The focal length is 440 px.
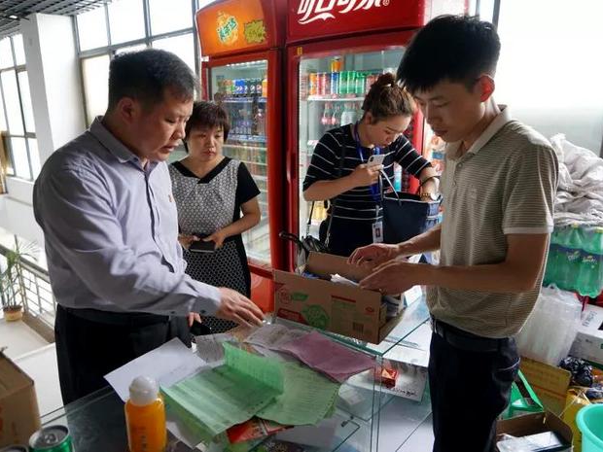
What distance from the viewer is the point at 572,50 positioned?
2.67m

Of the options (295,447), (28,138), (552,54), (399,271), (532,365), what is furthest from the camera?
(28,138)

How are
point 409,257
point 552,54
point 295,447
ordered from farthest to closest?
1. point 552,54
2. point 409,257
3. point 295,447

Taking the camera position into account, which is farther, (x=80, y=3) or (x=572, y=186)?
(x=80, y=3)

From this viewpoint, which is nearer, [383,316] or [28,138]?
[383,316]

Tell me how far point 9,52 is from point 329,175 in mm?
9522

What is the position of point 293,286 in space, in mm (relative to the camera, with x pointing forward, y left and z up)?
(1439, 28, -199)

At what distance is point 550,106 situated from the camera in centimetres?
280

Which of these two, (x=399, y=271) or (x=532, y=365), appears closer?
(x=399, y=271)

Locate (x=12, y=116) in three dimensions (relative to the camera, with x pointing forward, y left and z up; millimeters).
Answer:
(9290, 6262, 2378)

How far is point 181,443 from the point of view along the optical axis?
97cm

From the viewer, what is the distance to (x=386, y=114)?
2072mm

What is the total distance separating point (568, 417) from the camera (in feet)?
6.84

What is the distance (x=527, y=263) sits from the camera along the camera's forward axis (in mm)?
1074

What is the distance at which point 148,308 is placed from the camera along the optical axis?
1233 mm

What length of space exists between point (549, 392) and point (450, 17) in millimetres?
1965

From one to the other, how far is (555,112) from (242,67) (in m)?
2.39

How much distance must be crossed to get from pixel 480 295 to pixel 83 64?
781 centimetres

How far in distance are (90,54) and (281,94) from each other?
5308 millimetres

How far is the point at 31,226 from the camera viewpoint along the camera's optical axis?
8653 millimetres

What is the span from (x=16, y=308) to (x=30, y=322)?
0.30 meters

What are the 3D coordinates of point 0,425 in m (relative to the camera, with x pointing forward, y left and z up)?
(0.85, 0.60, -0.40)

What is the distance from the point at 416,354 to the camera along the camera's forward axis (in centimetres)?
190
